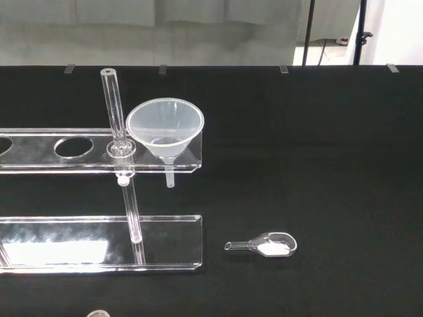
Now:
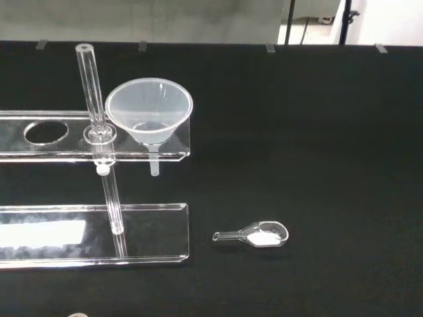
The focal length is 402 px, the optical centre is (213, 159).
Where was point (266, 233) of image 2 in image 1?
[275, 243]
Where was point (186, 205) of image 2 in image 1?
[200, 216]
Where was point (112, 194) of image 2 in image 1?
[131, 205]
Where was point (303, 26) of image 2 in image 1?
[320, 47]
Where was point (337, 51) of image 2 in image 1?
[347, 72]
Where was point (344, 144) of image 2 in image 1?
[353, 160]
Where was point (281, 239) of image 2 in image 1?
[290, 249]
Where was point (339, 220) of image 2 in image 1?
[347, 233]
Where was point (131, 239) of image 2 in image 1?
[149, 247]
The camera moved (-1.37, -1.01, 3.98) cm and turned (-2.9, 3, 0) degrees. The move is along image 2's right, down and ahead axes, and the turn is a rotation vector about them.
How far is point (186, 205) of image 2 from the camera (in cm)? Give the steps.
Same point in image 1: (200, 216)
Lens distortion: small
Corrected for the turn = (200, 216) rotated by (2.9, -3, 0) degrees = (179, 196)
Shift in y = 196 − 205 = -9 px, too small to triangulate
Depth by eye ≈ 61.2 cm
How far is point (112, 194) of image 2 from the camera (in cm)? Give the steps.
Same point in image 1: (131, 205)
Lens distortion: small
Corrected for the turn = (131, 205) rotated by (2.9, -3, 0) degrees = (109, 185)
Shift in y = 185 − 194 = -9 px, too small to triangulate
Depth by eye ≈ 50.6 cm
